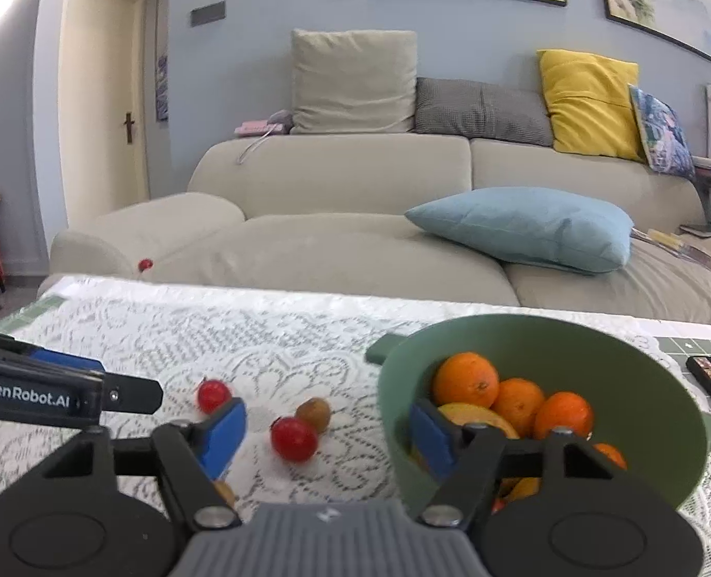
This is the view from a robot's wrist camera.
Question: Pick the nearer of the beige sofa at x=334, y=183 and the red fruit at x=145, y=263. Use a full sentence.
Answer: Between the beige sofa at x=334, y=183 and the red fruit at x=145, y=263, the one closer to the camera is the red fruit.

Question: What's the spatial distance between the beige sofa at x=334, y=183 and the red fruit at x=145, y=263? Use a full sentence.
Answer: The real-world distance between the beige sofa at x=334, y=183 and the red fruit at x=145, y=263 is approximately 67 cm.

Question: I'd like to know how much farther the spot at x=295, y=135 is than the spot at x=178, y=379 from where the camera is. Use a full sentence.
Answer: Seen from the camera, the spot at x=295, y=135 lies further off than the spot at x=178, y=379 by about 96 cm.

